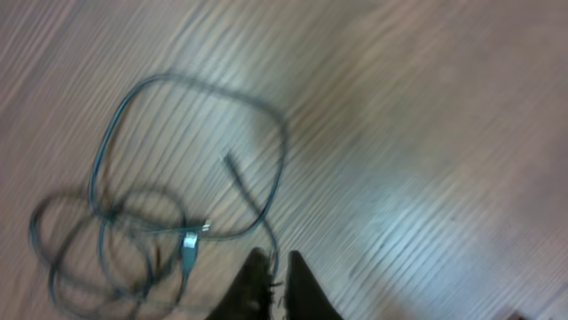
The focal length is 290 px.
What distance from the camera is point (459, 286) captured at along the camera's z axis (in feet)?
1.080

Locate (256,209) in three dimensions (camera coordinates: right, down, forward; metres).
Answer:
(-0.026, 0.053, 0.301)

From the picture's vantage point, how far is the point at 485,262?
324 millimetres

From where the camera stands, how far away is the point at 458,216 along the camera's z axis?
1.021 ft

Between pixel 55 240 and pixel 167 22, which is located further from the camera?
pixel 55 240

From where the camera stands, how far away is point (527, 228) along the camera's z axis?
317mm

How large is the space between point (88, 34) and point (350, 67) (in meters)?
0.245

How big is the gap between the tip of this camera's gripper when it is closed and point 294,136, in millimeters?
201

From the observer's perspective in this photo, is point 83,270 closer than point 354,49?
No

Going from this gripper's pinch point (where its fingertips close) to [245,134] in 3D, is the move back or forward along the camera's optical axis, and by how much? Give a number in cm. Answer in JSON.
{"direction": "forward", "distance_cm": 19.0}

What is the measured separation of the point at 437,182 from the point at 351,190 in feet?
0.302

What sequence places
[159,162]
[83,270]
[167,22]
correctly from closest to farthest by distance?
[167,22] → [159,162] → [83,270]

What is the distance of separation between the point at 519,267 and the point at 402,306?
0.461 ft

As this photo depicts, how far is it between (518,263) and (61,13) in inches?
21.12

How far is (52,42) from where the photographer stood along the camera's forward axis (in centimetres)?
26.2

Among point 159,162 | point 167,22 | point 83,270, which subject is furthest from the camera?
point 83,270

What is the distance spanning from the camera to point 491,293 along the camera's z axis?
332mm

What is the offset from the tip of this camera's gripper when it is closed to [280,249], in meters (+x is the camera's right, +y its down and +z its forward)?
(0.000, 0.063, 0.217)

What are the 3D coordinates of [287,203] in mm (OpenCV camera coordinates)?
(7, 46, 301)

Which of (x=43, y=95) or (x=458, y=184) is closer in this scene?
(x=43, y=95)

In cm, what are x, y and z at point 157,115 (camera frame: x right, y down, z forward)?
(-12.0, -4.2, 27.8)

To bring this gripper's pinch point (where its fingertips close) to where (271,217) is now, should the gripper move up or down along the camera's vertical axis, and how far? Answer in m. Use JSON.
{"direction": "down", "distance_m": 0.027}

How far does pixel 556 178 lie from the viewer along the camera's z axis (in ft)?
1.004

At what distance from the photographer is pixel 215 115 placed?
0.280 metres

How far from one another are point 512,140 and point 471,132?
0.149 ft

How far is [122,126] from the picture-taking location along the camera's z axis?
27.9 cm

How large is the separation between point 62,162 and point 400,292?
388 millimetres
